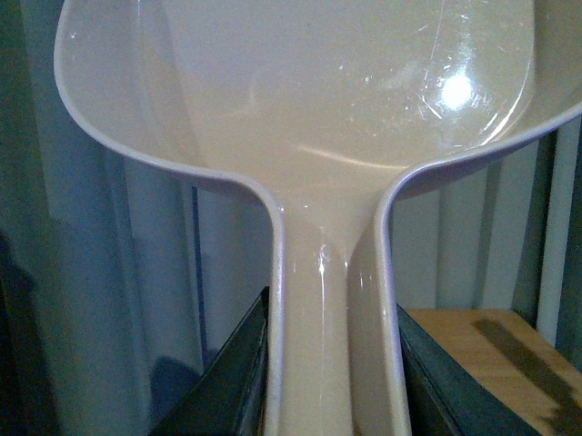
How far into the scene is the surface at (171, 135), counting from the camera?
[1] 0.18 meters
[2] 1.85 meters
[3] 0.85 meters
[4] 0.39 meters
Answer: 1
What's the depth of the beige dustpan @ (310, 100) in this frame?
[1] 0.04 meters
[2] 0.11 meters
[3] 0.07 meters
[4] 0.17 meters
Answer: 4
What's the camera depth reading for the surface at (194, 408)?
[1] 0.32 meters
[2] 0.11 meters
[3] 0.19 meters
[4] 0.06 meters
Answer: 4
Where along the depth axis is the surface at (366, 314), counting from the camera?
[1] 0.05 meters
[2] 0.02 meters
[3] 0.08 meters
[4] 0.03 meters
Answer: 3
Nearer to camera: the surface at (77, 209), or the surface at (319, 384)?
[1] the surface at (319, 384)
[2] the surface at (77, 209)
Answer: 1
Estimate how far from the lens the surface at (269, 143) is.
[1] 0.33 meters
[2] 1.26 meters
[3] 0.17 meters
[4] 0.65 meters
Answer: 3
